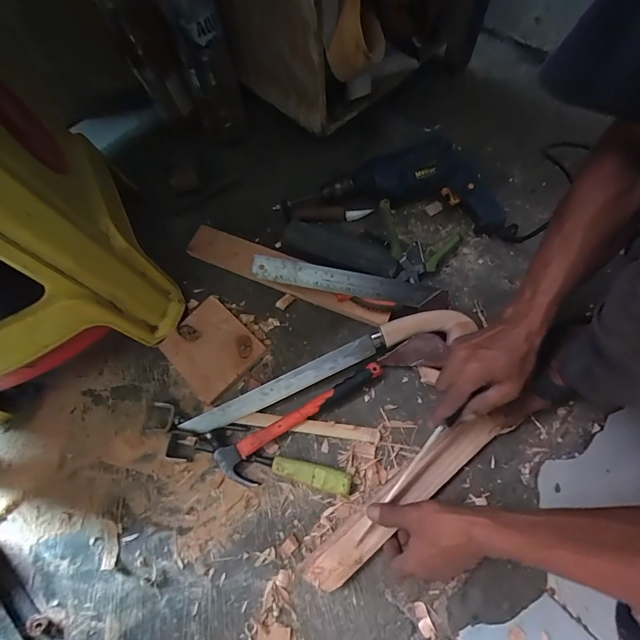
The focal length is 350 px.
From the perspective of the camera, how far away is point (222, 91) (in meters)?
0.627

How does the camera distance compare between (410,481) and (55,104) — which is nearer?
(410,481)

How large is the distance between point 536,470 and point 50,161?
0.732 metres

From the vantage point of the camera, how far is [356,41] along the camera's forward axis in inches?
19.58

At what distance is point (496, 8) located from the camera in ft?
2.423

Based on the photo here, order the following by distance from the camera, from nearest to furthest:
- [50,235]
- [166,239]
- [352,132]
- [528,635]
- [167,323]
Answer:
[50,235]
[528,635]
[167,323]
[166,239]
[352,132]

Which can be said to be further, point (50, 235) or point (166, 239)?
point (166, 239)

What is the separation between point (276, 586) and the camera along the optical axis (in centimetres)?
44.1

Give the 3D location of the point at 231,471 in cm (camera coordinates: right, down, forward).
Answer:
(-12.0, 20.5, 47.0)

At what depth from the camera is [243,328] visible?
551 mm

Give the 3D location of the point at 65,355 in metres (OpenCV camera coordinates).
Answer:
(-0.337, 0.047, 0.458)

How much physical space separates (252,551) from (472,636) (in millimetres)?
282

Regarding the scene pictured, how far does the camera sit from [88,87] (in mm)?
620

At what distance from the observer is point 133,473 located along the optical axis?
1.635ft

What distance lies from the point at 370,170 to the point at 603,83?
0.344m

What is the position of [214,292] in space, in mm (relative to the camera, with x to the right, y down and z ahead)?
(-181, -47, 595)

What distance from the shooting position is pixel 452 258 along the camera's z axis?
2.002ft

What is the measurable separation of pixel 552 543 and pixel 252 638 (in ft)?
1.209

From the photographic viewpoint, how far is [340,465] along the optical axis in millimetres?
493

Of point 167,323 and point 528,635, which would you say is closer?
point 528,635

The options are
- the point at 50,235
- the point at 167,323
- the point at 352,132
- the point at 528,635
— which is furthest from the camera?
the point at 352,132

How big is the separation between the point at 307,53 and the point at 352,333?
48.4cm

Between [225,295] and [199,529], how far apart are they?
13.74 inches
